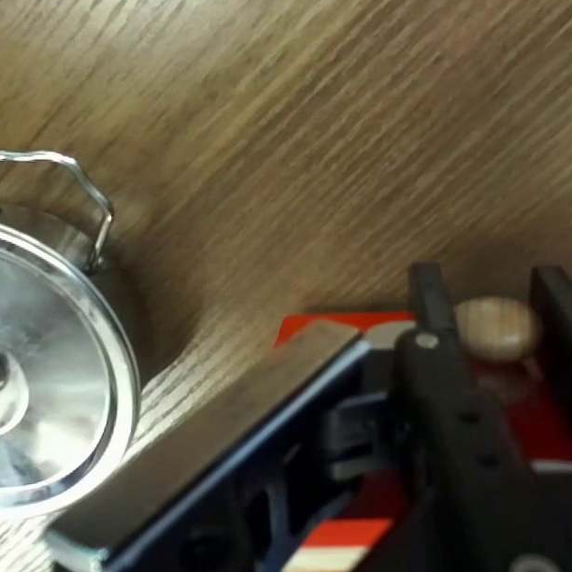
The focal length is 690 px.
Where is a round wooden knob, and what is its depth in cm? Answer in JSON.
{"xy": [498, 322], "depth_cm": 13.8}
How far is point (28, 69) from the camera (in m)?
0.202
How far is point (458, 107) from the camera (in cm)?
19.8
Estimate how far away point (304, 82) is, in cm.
19.8
